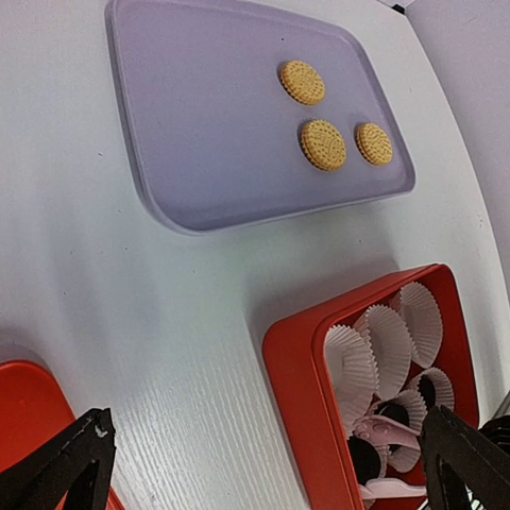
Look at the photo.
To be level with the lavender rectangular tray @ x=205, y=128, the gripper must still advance 205 mm.
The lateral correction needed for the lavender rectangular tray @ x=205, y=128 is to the left.
